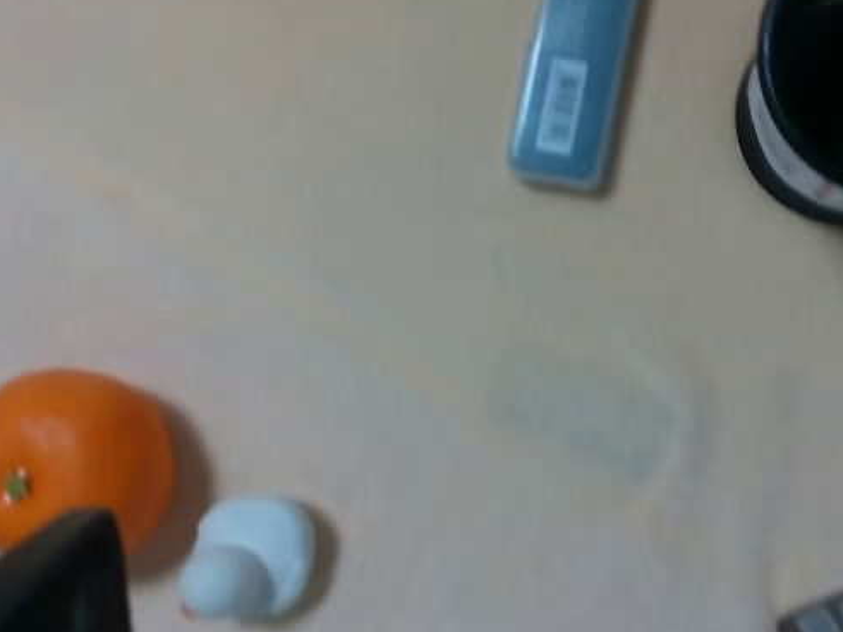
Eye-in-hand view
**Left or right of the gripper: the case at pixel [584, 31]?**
Right.

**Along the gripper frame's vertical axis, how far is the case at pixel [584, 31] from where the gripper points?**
0.022 m up.

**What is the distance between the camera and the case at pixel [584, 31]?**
0.366 m.

